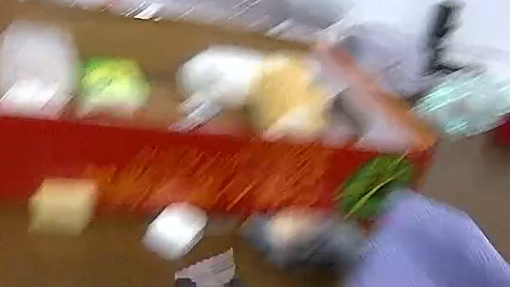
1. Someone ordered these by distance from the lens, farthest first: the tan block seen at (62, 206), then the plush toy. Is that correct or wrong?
wrong
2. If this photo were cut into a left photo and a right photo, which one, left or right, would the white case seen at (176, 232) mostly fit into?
left
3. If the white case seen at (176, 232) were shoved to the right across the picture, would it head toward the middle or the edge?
the middle
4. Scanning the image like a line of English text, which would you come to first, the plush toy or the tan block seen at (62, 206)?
the tan block
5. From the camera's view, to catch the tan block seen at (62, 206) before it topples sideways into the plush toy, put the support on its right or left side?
right
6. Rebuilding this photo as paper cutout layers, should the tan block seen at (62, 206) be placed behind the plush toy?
no
